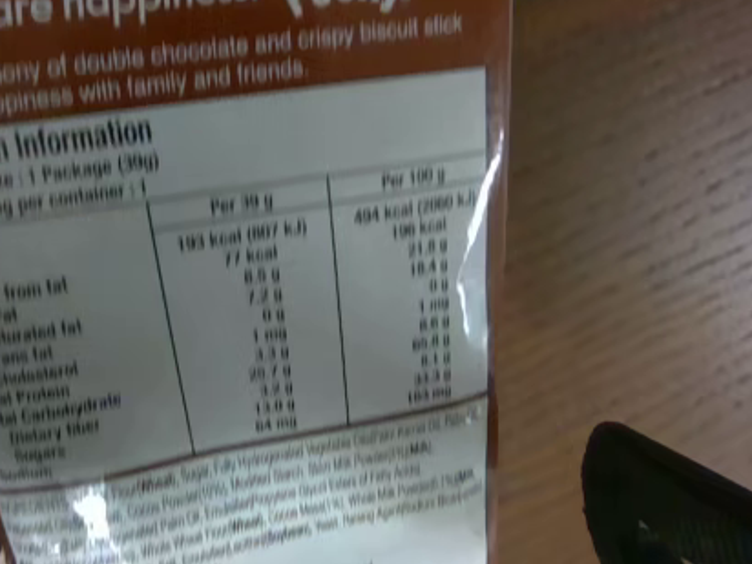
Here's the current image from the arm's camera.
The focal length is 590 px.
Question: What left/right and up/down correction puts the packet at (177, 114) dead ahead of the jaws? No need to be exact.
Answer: 1 centimetre left and 6 centimetres up

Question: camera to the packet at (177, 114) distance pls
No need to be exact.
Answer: 6 centimetres

